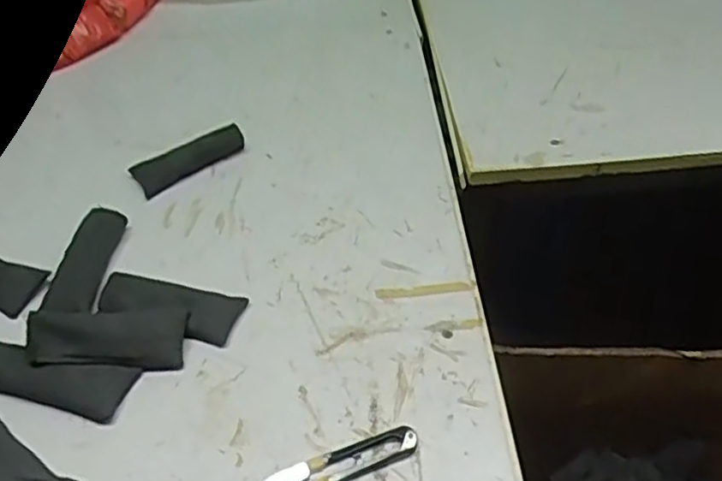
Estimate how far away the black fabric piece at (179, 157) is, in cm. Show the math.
Edges: (138, 183), (240, 130)
Real size ≈ 10.8 cm
Apparent size = sqrt((240 - 138)^2 + (183 - 130)^2) = 115 px
Focal length ≈ 680 px
Distance from the camera = focal length * real size / apparent size = 680 * 10.8 / 115 = 63.9 cm
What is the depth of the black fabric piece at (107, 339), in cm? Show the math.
Edges: (26, 338), (184, 338)
Real size ≈ 11.2 cm
Apparent size = 184 - 26 = 158 px
Distance from the camera = focal length * real size / apparent size = 680 * 11.2 / 158 = 48.2 cm
